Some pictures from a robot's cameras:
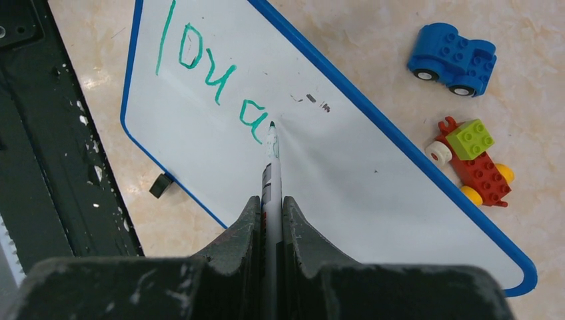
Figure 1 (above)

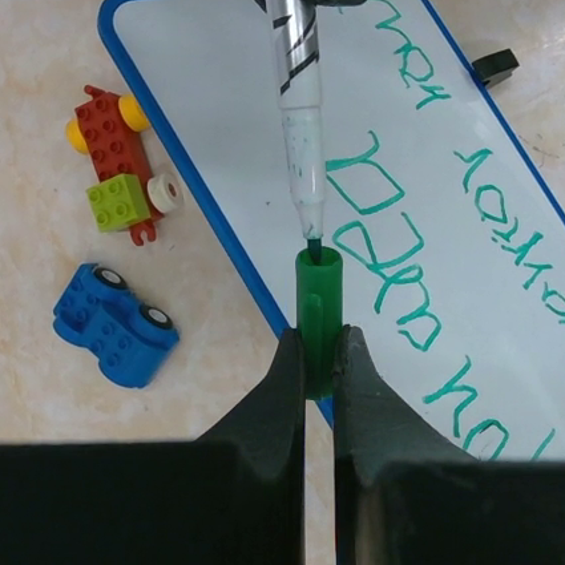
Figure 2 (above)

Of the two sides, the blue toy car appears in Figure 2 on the left.
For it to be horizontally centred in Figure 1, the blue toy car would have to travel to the left.
